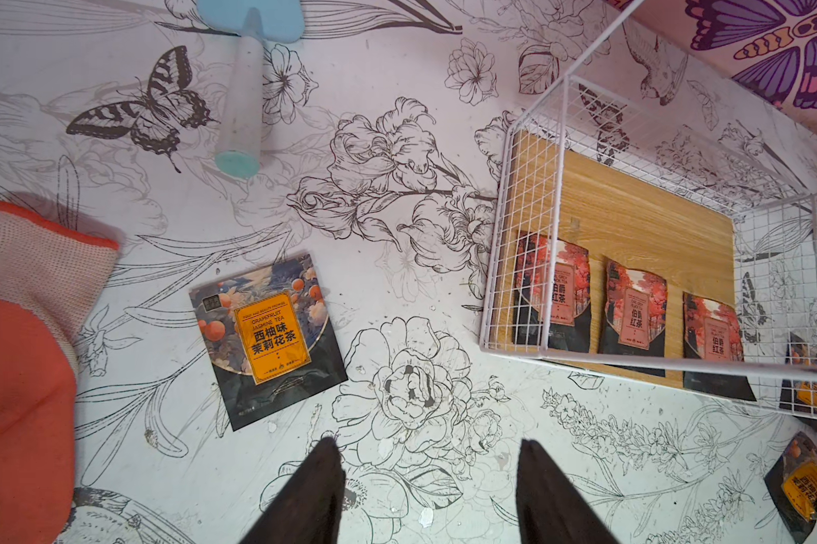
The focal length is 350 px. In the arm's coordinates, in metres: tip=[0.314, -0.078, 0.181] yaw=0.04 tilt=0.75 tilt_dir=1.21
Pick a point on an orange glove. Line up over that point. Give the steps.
Orange glove: pixel (30, 273)
Going straight down, the gripper lands at: (352, 386)
Error right in the picture: about -0.185 m
Error up in the picture: about 0.066 m
Picture right, in the arm's axes = (cos(yaw), sin(yaw)) = (cos(0.04), sin(0.04)) = (0.999, 0.040)
Picture up, in the arm's axes = (-sin(yaw), cos(yaw)) = (-0.040, 0.999)
Move = error right * picture right + error up * picture up = -0.185 * (0.999, 0.040) + 0.066 * (-0.040, 0.999) = (-0.187, 0.059) m
Target = tip + move = (0.314, -0.078) + (-0.187, 0.059) = (0.127, -0.019) m
Distance to move = sqrt((-0.187)^2 + 0.059^2) = 0.196 m
Lined up already (within 0.02 m)? 0.196 >= 0.02, so no
